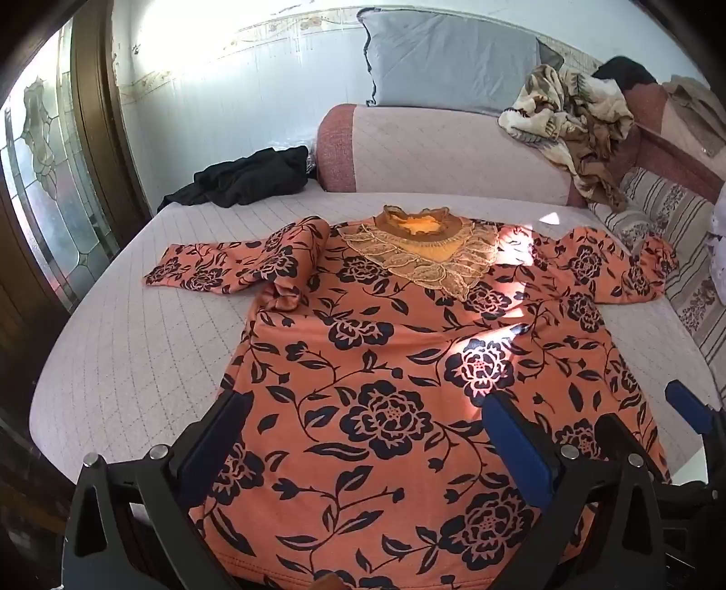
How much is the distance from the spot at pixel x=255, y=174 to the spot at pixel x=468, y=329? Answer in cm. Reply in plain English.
Around 57.3 cm.
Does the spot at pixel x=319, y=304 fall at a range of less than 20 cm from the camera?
No.
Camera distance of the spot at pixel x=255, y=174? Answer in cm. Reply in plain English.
The camera is 56.7 cm from the spot at pixel x=255, y=174.
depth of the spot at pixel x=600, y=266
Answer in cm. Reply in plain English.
Estimated at 34.5 cm.
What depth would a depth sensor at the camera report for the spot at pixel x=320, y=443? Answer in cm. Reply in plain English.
Approximately 21.0 cm.
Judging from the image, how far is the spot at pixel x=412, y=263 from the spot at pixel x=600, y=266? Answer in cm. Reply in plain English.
I'd say 34.1 cm.
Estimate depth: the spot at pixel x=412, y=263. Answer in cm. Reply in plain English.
That's 39.6 cm.
